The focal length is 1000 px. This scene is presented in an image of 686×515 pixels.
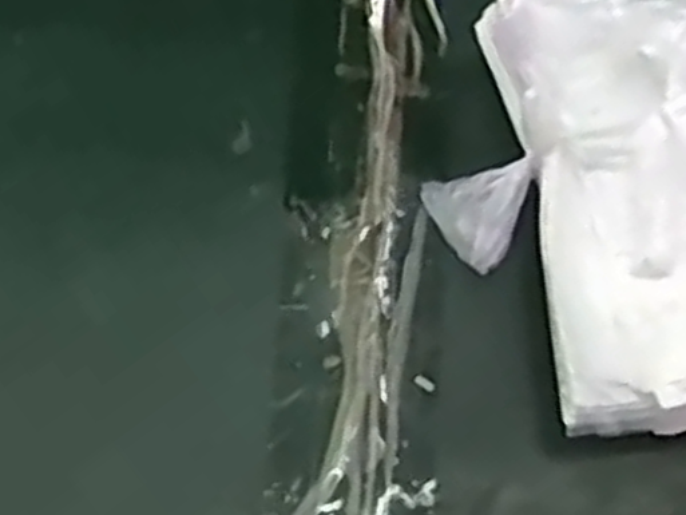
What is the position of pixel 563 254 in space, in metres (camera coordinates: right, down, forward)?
(0.093, 0.001, 0.438)

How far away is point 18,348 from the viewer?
20.84 inches

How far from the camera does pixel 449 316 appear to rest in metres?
0.46

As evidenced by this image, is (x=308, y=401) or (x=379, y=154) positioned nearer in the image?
(x=308, y=401)

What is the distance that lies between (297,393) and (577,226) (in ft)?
0.47

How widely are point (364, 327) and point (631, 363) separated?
119 mm

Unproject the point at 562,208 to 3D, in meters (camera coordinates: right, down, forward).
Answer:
(0.093, -0.019, 0.444)

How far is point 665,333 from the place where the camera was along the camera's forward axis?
16.75 inches

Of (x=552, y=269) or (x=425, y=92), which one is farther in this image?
(x=425, y=92)

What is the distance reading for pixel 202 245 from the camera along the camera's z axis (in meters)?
0.51

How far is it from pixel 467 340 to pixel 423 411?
0.04 m

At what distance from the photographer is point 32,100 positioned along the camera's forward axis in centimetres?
51.5

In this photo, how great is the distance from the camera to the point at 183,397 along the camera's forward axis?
0.53 meters

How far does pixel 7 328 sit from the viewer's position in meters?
0.53

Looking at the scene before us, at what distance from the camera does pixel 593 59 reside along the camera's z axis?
46.3 centimetres

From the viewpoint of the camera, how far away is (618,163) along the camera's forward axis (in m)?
0.45

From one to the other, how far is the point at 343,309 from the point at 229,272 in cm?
7.5

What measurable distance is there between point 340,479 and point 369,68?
8.36 inches

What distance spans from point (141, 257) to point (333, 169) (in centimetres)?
11.0

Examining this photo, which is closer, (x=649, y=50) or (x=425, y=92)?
(x=649, y=50)

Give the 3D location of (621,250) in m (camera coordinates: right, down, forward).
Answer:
(0.115, -0.001, 0.432)
